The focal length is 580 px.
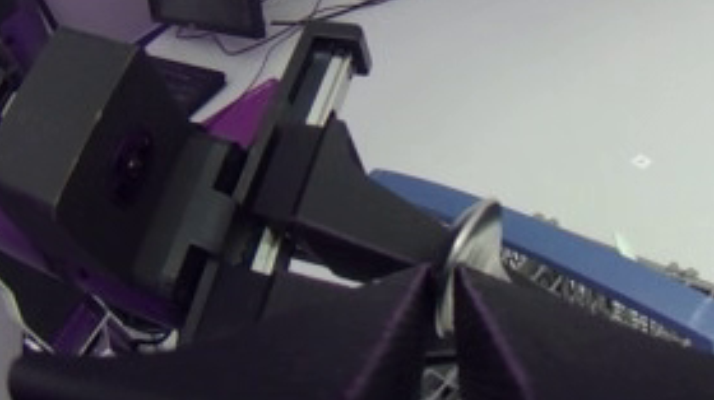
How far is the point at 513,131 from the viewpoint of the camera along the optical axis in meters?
0.639

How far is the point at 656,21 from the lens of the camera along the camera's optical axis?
680mm

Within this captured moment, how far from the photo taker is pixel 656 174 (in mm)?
503

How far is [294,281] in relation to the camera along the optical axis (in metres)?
0.144

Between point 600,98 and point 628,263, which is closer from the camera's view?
point 628,263

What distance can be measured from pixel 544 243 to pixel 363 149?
0.508 meters

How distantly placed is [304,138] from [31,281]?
40.6cm

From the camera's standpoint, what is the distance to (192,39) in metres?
1.350

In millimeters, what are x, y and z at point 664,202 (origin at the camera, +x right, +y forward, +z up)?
(278, 477, -8)

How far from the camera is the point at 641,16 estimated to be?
69.9cm

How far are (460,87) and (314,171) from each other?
0.623m

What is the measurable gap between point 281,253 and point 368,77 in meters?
0.718

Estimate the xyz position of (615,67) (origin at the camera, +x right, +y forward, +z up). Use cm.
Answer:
(31.5, 64.5, 15.9)

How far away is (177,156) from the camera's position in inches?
5.96

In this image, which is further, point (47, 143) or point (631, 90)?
point (631, 90)

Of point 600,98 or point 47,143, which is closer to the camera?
point 47,143

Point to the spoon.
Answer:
[478, 228]

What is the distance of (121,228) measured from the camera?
5.28 inches
